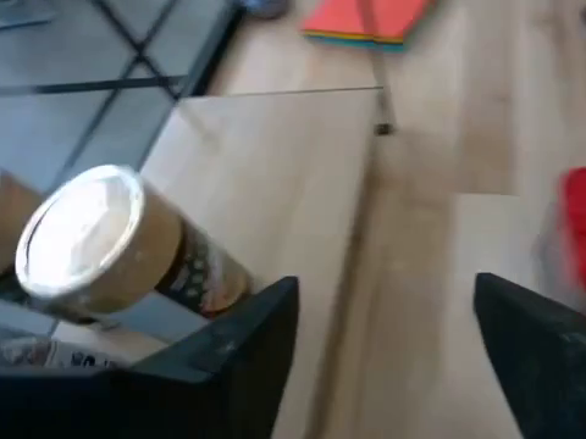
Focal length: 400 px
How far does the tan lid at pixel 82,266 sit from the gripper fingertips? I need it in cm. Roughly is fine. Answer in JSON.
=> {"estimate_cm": 12}
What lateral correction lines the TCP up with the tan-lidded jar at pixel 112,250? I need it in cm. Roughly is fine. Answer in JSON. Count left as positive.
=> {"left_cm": 10}
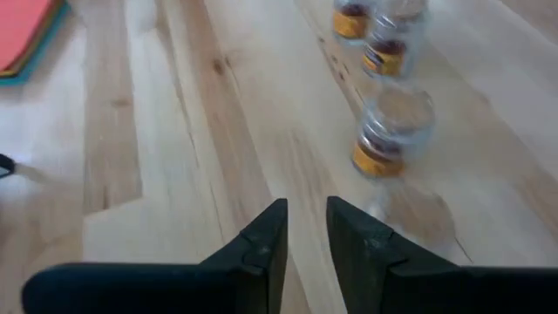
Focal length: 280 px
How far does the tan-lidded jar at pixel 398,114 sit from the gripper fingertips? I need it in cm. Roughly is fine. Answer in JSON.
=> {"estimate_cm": 8}
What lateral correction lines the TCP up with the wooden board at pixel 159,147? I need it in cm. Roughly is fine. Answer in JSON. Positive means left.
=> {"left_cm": 11}
